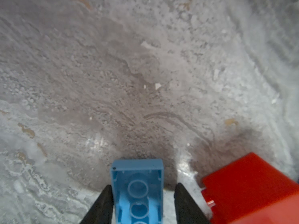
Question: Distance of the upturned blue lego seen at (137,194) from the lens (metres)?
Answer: The camera is 0.082 m from the upturned blue lego seen at (137,194).

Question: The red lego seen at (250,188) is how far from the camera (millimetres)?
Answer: The depth is 76 mm.

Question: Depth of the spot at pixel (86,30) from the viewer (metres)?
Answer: Approximately 0.070 m.

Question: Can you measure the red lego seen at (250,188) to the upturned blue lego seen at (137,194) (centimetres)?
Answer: They're about 6.4 cm apart.

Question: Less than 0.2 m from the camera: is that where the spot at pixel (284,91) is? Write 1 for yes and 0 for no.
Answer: 1

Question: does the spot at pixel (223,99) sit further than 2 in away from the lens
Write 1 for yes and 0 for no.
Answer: 1

